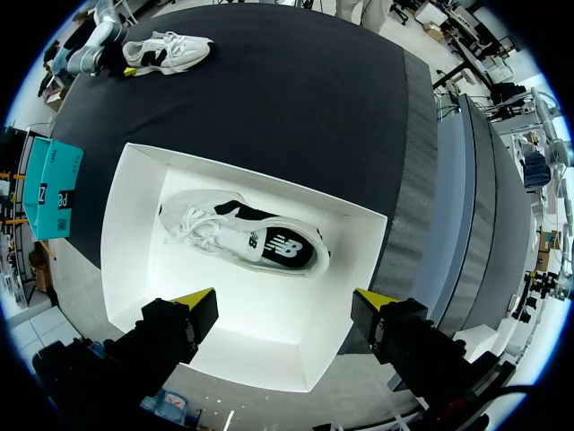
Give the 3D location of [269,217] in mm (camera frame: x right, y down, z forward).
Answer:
(-22, -3, 263)

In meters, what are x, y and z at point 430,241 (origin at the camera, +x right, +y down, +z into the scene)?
(0.366, 0.055, 0.376)

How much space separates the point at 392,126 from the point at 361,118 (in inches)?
3.33

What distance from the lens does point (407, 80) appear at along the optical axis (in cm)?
35.8

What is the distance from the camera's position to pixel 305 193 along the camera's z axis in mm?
233

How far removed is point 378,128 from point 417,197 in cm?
18.2

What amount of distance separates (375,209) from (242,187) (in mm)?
266

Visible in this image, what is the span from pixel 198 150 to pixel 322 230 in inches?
11.32

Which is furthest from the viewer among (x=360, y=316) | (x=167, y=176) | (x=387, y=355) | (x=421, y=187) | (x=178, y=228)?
(x=421, y=187)

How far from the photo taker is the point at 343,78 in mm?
344

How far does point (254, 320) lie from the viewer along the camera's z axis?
344 millimetres

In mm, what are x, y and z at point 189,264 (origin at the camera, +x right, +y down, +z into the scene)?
(-188, 87, 332)

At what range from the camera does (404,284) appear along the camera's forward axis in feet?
1.228

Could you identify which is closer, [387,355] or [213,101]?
[387,355]

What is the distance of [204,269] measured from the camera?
33.5 cm

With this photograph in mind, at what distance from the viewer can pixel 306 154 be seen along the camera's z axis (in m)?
0.344

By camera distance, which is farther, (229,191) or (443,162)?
(443,162)

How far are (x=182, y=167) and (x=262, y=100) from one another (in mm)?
210

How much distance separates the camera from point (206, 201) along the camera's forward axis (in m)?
0.280

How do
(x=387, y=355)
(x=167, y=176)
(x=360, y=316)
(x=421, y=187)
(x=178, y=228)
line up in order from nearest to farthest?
(x=387, y=355) → (x=360, y=316) → (x=178, y=228) → (x=167, y=176) → (x=421, y=187)

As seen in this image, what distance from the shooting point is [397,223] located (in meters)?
0.364

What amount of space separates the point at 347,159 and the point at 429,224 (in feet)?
0.886

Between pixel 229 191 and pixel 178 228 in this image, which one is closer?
pixel 178 228
